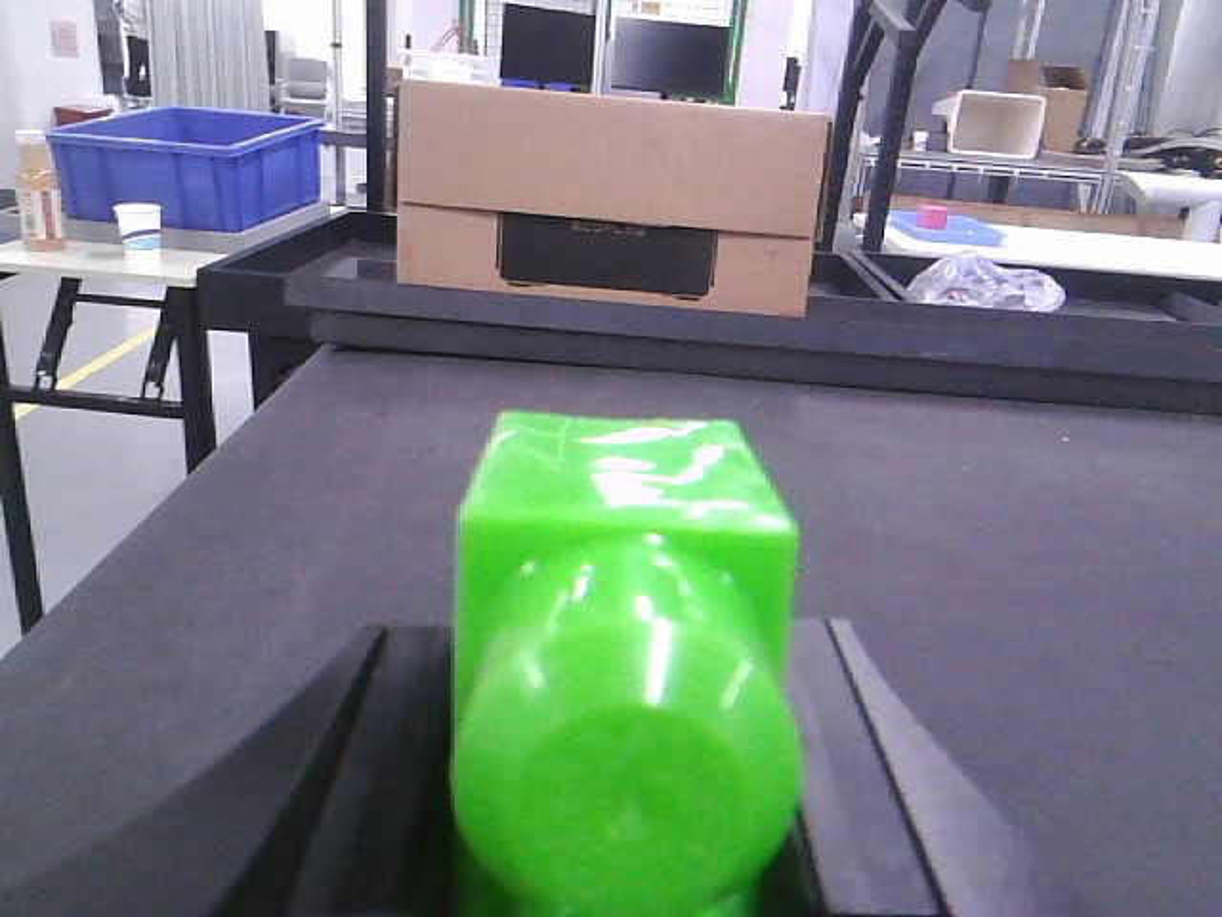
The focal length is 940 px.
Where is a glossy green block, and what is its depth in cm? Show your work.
Position in the image: (621, 554)
Edges: (453, 664), (785, 664)
Span in pixels = 785 - 453 = 332 px
Real span ≈ 3.1 cm
Distance from the camera = focal length × real span / span in pixels = 940 × 3.1 / 332 = 8.8 cm
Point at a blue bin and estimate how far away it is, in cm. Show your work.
Position in the image: (182, 161)
Edges: (53, 165), (320, 173)
Span in pixels = √((320 - 53)² + (173 - 165)²) = 267 px
Real span ≈ 44.8 cm
Distance from the camera = focal length × real span / span in pixels = 940 × 44.8 / 267 = 157.7 cm
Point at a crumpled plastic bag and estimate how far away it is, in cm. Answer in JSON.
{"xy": [984, 285], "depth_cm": 165.8}
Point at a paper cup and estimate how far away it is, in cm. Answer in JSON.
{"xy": [134, 224], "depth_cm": 142.6}
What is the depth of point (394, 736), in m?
0.093
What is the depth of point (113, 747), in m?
0.451
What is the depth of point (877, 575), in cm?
65.7
